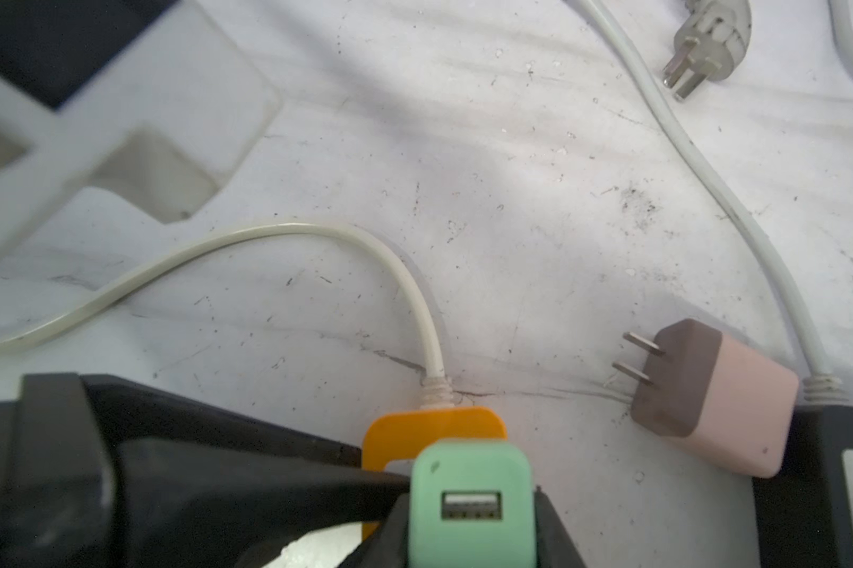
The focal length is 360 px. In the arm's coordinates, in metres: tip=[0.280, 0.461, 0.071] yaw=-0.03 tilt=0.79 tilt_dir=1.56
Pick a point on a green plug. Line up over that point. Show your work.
Green plug: at (471, 483)
Spot straight below the gripper: (464, 511)
Gap right in the image ≈ 0.002 m
Gap up in the image ≈ 0.008 m
Image right, in the arm's axes = (cos(yaw), sin(yaw)) = (cos(-0.03), sin(-0.03)) = (1.000, -0.030)
Image up, in the arm's axes = (-sin(yaw), cos(yaw)) = (0.030, 1.000)
Move = gap right · image right + gap up · image up = 0.002 · (1.000, -0.030) + 0.008 · (0.030, 1.000) = (0.002, 0.008) m
Goal = tip + move = (0.280, 0.461) + (0.002, 0.008) = (0.282, 0.469) m
Distance to move = √(0.002² + 0.008²) = 0.008 m
Already lined up (within 0.02 m)? 0.008 < 0.02, so yes
